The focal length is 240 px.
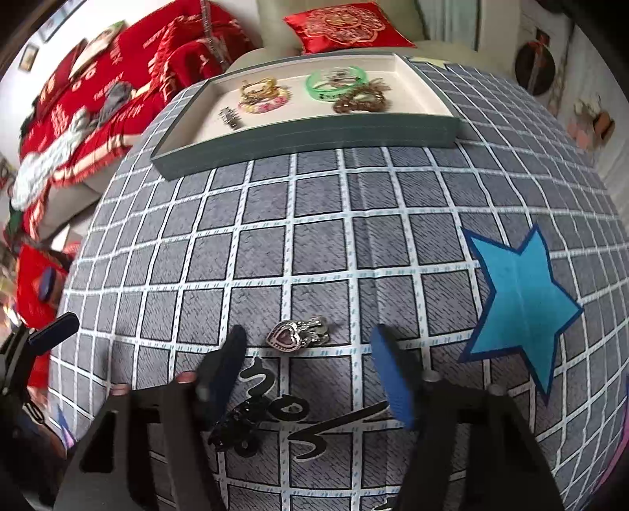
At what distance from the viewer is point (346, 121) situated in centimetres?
16.0

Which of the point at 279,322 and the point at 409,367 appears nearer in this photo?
the point at 409,367

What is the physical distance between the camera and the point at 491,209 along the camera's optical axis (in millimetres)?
142

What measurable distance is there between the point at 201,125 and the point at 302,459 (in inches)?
13.75

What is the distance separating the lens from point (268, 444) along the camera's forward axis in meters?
0.11

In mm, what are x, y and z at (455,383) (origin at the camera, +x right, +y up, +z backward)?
(81, -63, -104)

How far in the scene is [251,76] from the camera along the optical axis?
27.4 centimetres

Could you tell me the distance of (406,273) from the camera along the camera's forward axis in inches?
5.29

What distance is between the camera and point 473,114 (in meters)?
0.20

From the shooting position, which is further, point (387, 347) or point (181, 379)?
point (387, 347)

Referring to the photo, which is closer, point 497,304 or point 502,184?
point 497,304

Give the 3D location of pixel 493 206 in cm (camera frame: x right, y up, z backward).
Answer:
(14.3, 4.8, -14.2)

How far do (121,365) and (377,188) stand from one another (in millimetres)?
241

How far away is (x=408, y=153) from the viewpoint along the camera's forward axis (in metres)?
0.17

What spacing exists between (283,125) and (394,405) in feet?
0.63

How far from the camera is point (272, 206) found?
17.1cm

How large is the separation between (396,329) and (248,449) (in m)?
0.11
